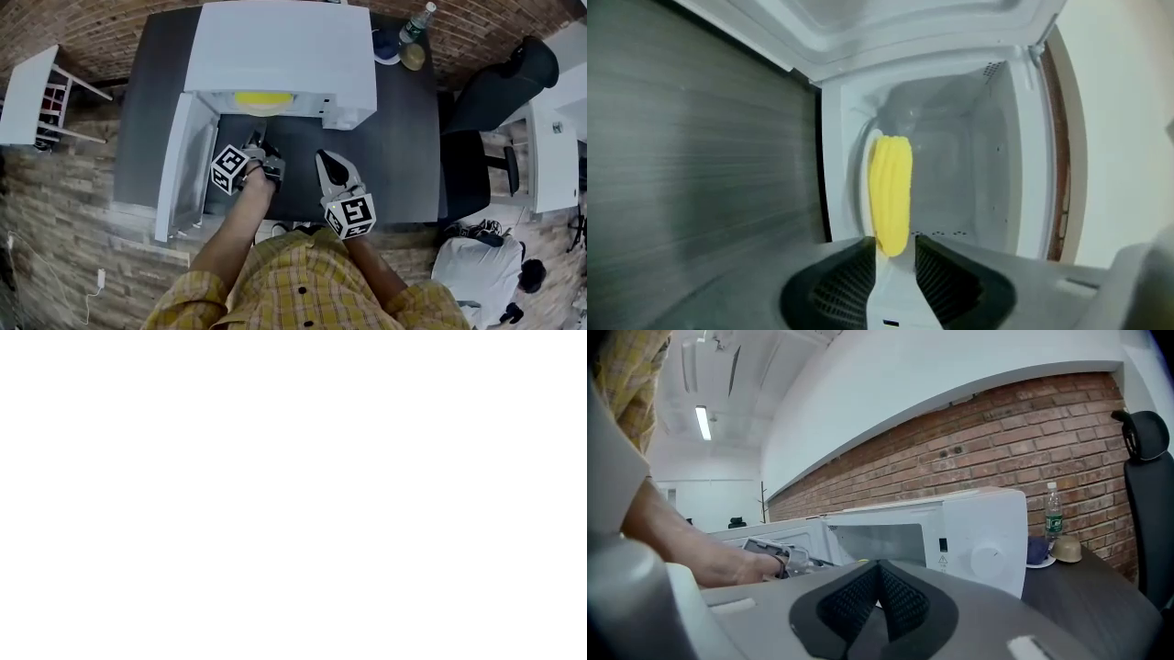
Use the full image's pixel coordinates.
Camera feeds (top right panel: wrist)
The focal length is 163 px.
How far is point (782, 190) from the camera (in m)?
0.129
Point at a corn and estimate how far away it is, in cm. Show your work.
Position in the image: (889, 194)
Edges: (869, 196), (910, 196)
Apparent span = 910 − 869 = 41 px
Actual span ≈ 5.0 cm
Depth = focal length × actual span / apparent span = 163 × 5.0 / 41 = 19.9 cm
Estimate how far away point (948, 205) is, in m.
0.403
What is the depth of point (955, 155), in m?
0.395
